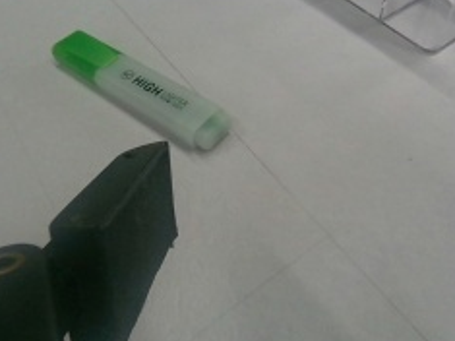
Set the gripper width for the highlighter pen at (159,101): how wide is it?
(A) 4.4 cm
(B) 2.3 cm
B
Checking: how far is the highlighter pen at (159,101) from my camera right now?
(A) 7.9 cm
(B) 21.6 cm
(C) 13.1 cm
(D) 4.8 cm
B
